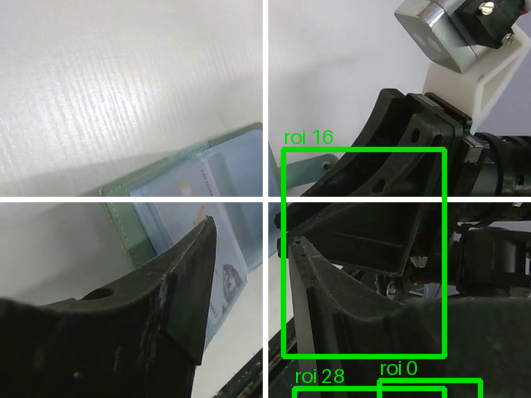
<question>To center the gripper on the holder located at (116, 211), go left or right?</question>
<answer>Left</answer>
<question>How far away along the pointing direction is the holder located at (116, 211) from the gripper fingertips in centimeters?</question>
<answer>About 2.5 cm</answer>
